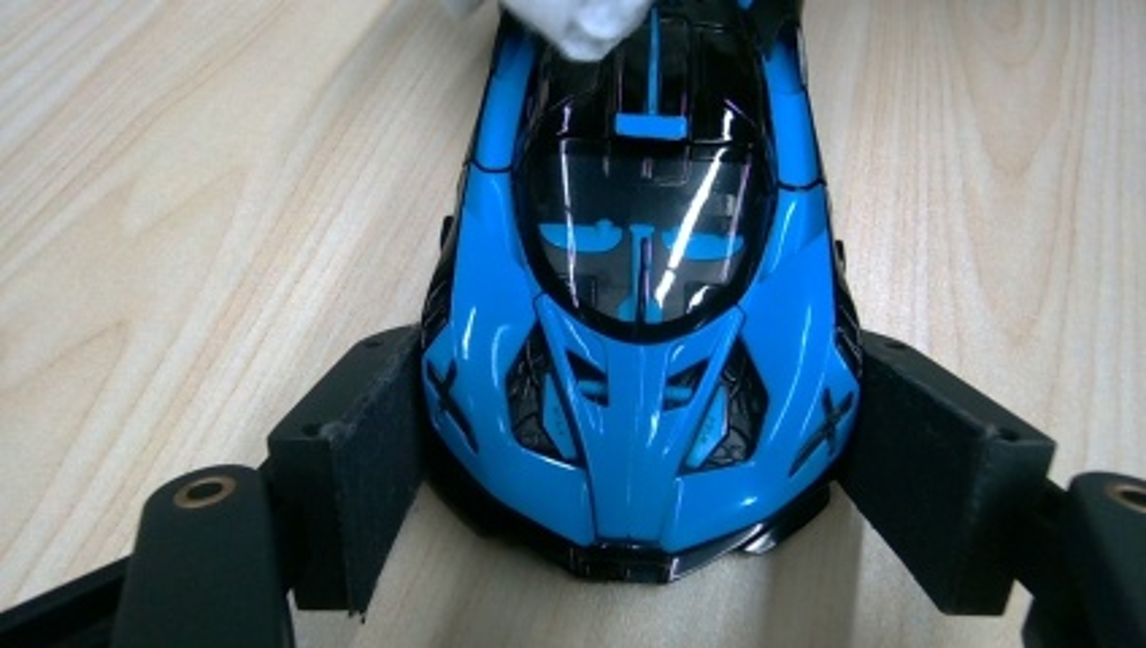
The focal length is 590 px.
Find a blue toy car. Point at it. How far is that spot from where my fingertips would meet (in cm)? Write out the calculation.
Where the fingertips would meet: pixel (623, 363), depth ~ 11.4 cm
Blue toy car: pixel (641, 330), depth ~ 7.9 cm
Forward = object depth - fingertip depth = 7.9 - 11.4 = -3.5 cm
Right of the fingertips ~ 0.0 cm
Down from the fingertips ~ -0.7 cm
Distance = sqrt(forward**2 + right**2 + down**2) = sqrt((-3.5)**2 + 0.0**2 + (-0.7)**2) = 3.6 cm
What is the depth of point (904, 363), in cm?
7.6
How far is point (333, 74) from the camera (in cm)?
14.7
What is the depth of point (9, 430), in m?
0.106
